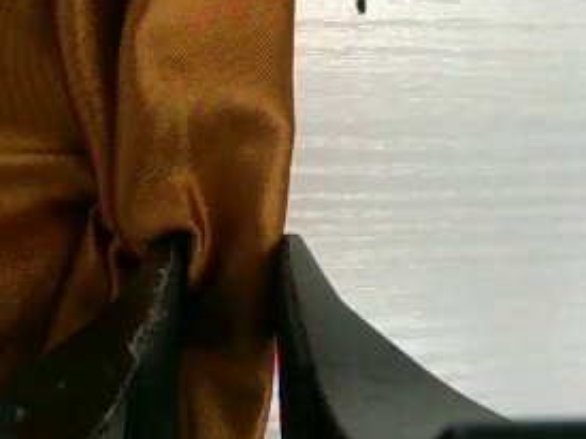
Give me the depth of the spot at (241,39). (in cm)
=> 14.1 cm
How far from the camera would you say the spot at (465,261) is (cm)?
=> 17.4 cm
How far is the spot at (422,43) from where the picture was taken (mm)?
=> 166 mm
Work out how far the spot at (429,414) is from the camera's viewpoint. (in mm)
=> 81 mm
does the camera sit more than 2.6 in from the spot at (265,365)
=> Yes
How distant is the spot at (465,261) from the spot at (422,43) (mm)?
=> 45 mm
